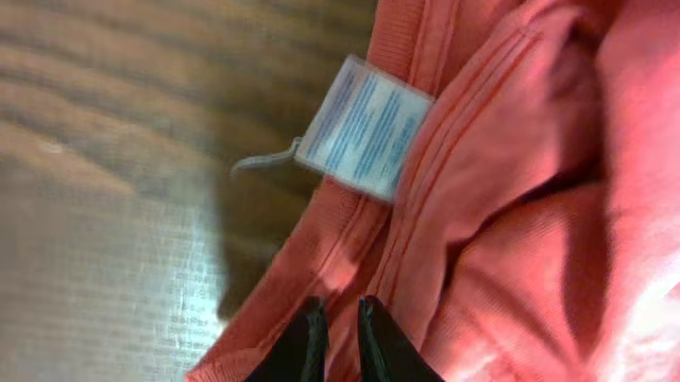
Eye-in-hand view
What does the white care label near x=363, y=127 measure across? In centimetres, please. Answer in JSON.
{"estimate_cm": 2.9}
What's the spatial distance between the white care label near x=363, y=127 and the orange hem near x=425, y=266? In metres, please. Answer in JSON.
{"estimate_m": 0.046}
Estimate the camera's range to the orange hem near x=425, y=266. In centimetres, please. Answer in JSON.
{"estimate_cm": 10.2}
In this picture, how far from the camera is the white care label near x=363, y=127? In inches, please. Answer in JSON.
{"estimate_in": 4.2}
